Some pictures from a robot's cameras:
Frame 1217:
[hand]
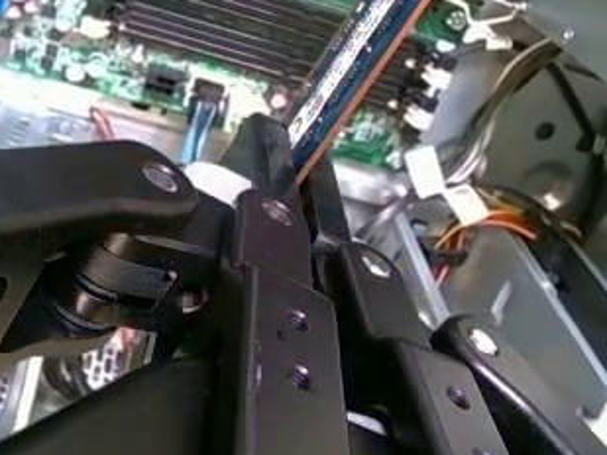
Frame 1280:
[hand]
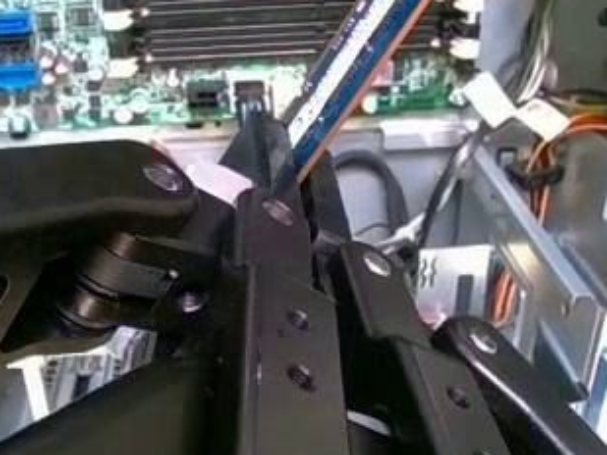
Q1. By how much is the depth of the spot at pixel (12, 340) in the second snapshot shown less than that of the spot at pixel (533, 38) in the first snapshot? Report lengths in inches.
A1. 10.3 inches

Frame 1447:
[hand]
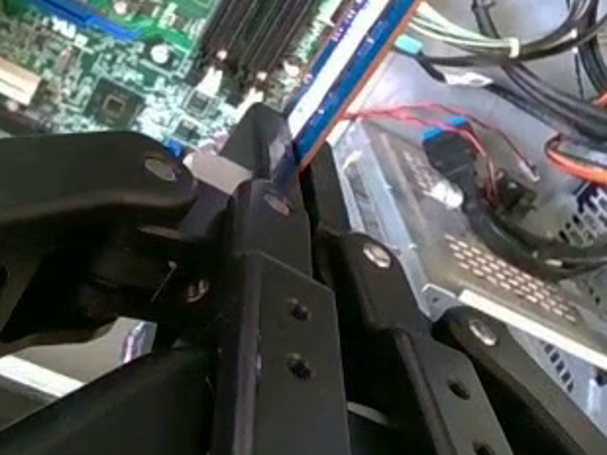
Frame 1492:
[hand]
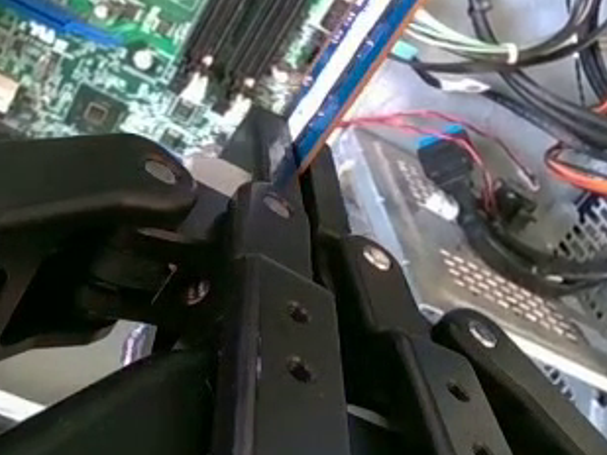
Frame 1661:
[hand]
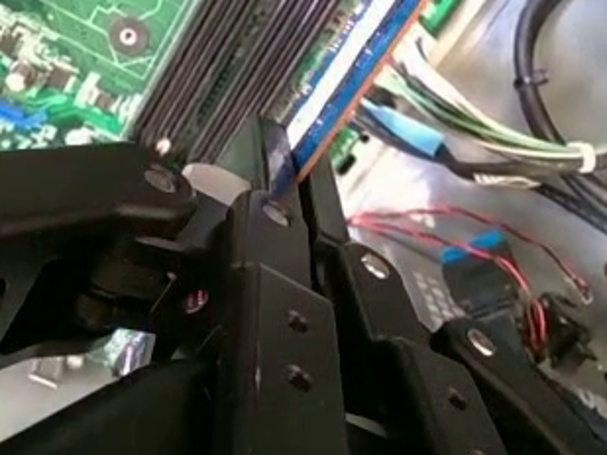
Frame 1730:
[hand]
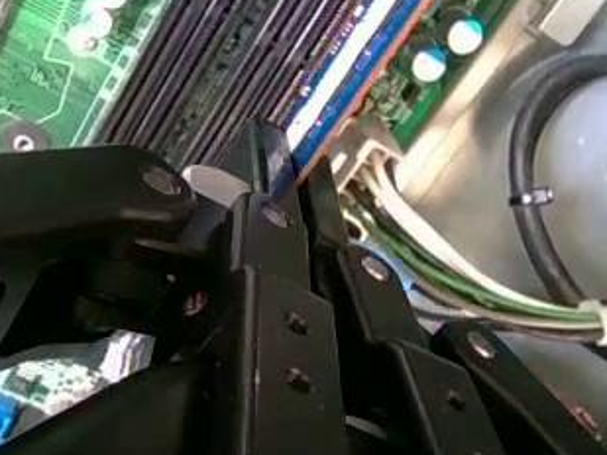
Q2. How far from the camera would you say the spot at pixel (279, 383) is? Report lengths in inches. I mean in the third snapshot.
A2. Roughly 3.2 inches

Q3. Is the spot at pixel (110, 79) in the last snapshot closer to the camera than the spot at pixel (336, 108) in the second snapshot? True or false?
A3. False

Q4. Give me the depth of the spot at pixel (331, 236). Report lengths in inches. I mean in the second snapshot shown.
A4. Roughly 5.2 inches

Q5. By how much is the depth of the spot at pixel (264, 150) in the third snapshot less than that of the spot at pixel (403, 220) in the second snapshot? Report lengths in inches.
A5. 10.5 inches

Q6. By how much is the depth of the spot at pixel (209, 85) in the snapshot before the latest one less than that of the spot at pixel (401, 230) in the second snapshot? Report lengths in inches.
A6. 5.3 inches

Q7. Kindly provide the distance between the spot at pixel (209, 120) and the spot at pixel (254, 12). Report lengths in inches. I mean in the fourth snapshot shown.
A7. Roughly 2.1 inches

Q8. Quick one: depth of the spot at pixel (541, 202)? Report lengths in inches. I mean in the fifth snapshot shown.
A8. Roughly 11.3 inches

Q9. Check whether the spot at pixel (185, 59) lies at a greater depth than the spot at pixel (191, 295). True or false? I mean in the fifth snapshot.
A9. True

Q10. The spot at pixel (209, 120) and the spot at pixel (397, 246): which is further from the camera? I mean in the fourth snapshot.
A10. The spot at pixel (209, 120)

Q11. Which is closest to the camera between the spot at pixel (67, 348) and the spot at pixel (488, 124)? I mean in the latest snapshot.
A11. The spot at pixel (67, 348)

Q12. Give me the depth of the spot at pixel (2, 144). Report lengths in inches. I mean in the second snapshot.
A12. Roughly 14.2 inches

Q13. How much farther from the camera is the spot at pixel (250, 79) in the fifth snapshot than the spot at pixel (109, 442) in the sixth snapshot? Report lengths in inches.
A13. 6.5 inches

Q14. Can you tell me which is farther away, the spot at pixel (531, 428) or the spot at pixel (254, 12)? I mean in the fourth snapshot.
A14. The spot at pixel (254, 12)

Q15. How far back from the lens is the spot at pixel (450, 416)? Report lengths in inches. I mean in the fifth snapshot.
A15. Roughly 3.5 inches

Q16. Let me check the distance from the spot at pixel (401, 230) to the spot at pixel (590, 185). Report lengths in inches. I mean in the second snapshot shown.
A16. Roughly 3.4 inches

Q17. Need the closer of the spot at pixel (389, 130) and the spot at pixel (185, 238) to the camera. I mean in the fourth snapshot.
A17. The spot at pixel (185, 238)

